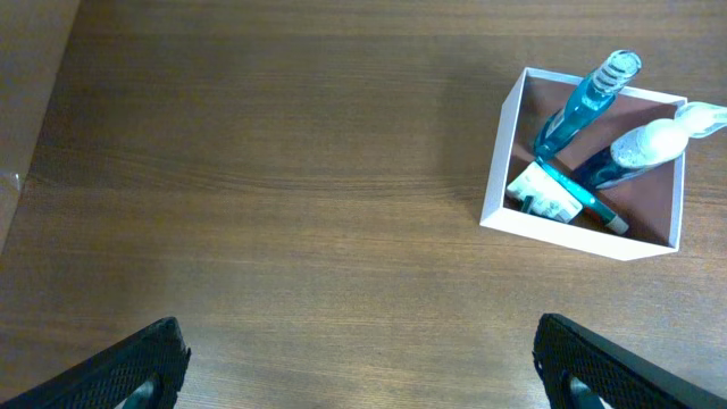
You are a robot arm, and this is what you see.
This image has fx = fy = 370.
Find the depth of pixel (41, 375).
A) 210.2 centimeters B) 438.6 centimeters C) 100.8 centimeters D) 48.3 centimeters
D) 48.3 centimeters
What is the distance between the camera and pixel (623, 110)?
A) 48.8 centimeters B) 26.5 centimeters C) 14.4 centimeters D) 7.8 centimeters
A) 48.8 centimeters
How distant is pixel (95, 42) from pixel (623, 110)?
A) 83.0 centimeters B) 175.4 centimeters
A) 83.0 centimeters
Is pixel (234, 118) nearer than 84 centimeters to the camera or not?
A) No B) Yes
B) Yes
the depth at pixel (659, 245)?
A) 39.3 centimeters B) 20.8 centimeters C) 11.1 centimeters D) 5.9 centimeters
A) 39.3 centimeters
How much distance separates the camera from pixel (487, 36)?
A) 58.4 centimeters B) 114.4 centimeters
A) 58.4 centimeters
